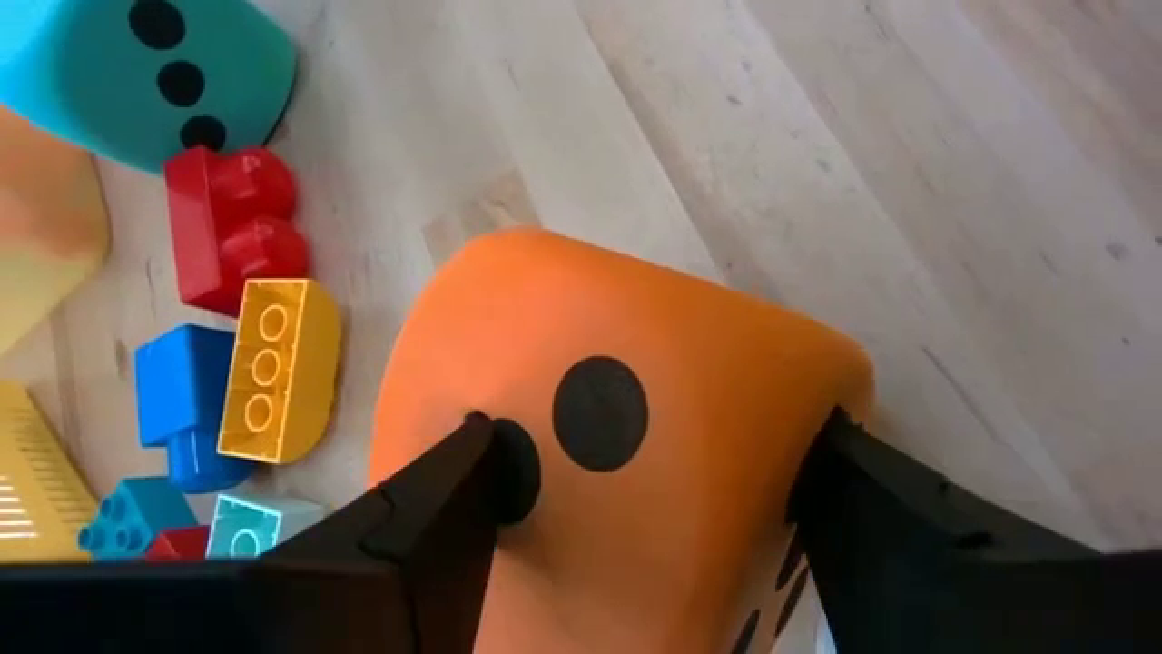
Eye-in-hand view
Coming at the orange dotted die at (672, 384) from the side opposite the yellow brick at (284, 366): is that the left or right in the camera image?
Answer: Right
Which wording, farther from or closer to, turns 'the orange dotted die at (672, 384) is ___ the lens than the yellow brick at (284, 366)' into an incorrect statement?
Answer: Farther from
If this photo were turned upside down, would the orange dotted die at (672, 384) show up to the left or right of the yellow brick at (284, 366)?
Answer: Left
